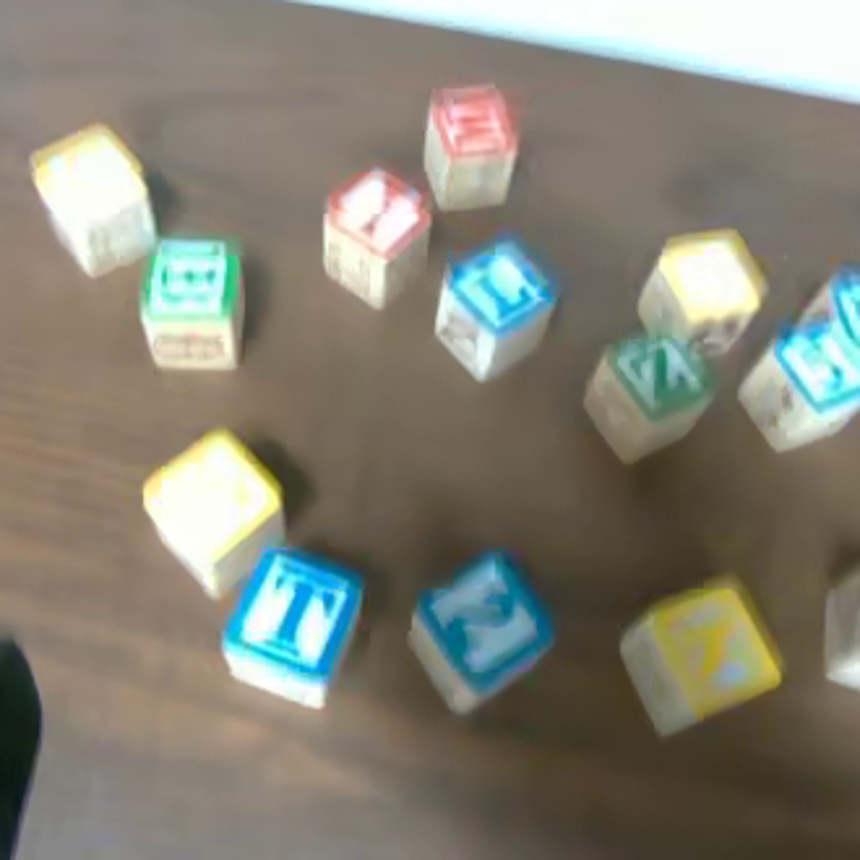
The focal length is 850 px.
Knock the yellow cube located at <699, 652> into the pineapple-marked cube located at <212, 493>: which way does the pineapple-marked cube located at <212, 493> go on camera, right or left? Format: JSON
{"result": "left"}

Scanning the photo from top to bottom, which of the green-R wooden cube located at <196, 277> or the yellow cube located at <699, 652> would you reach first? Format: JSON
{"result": "the green-R wooden cube"}

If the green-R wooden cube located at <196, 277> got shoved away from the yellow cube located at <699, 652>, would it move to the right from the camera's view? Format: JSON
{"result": "no"}

